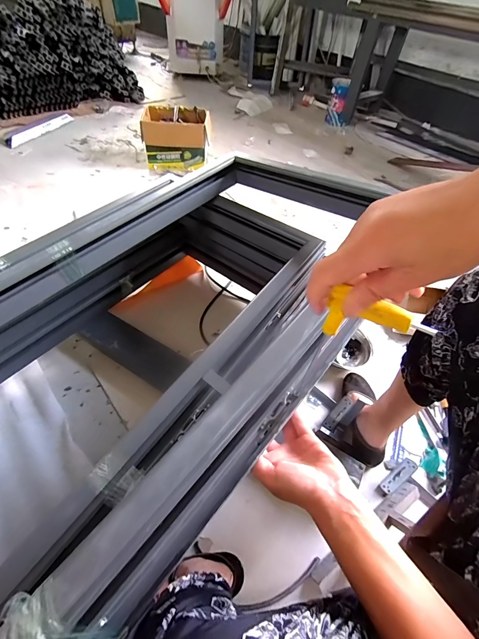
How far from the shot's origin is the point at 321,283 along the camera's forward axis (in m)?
0.21

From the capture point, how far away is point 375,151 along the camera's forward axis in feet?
6.90

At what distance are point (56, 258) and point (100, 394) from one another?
402mm

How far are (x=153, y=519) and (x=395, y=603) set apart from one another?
0.739 ft

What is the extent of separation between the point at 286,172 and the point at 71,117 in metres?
2.00

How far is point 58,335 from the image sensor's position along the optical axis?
80.7 centimetres

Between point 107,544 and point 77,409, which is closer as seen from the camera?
point 107,544

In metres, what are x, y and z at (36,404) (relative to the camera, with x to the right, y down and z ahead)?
(-0.526, 0.222, 0.768)

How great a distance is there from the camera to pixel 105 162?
165.7cm

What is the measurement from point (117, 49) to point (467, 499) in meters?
2.90

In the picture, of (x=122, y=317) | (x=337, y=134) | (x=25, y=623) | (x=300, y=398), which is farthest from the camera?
(x=337, y=134)

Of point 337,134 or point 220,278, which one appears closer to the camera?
point 220,278

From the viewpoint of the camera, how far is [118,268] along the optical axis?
0.91m

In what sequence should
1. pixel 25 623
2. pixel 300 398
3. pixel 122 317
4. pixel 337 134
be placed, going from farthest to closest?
pixel 337 134
pixel 122 317
pixel 300 398
pixel 25 623

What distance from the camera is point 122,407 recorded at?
79.7 cm

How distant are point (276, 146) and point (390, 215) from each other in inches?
84.10

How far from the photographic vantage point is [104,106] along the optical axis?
222.1 cm

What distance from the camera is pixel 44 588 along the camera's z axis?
24.1cm

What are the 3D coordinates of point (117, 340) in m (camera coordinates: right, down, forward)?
(-0.350, 0.059, 0.846)

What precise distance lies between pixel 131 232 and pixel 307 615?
2.283 ft

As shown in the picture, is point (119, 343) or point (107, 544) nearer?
point (107, 544)

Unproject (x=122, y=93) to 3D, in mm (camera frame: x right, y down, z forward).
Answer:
(-883, -1707, 2237)

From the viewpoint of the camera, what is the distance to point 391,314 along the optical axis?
233mm
